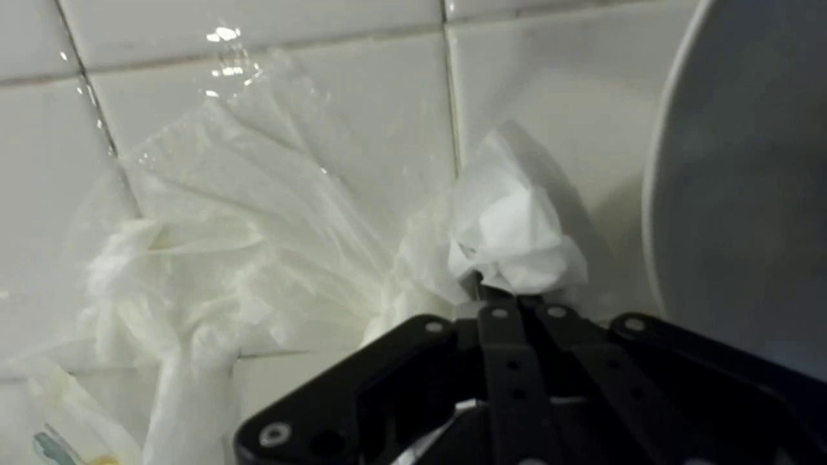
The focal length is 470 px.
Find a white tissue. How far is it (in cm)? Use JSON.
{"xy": [512, 246], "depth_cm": 14.3}
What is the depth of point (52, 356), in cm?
19.4
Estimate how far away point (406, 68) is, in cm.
14.6
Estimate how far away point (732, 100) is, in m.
0.13
